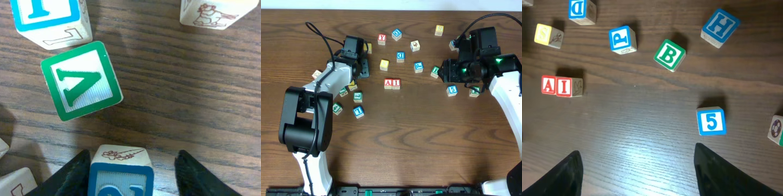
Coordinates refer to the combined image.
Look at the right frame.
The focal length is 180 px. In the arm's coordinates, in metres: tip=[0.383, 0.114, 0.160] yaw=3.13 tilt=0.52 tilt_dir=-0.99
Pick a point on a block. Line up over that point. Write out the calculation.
Block: pixel (549, 86)
Going straight down, the gripper lands at: (668, 121)
Offset right in the picture ≈ -0.184 m
Offset up in the picture ≈ 0.052 m
Picture right, in the arm's axes = (cos(yaw), sin(yaw)) = (cos(3.13), sin(3.13)) = (-1.000, 0.012)
Picture up, in the arm's axes = (-sin(yaw), cos(yaw)) = (-0.012, -1.000)
Move = offset right * picture right + offset up * picture up = -0.184 * (-1.000, 0.012) + 0.052 * (-0.012, -1.000) = (0.183, -0.054) m
Target = tip + move = (0.383, 0.114) + (0.183, -0.054) = (0.566, 0.060) m
Distance to move = sqrt(0.183^2 + (-0.054)^2) = 0.191 m
Lined up to begin with (within 0.02 m)? 0.191 >= 0.02, so no
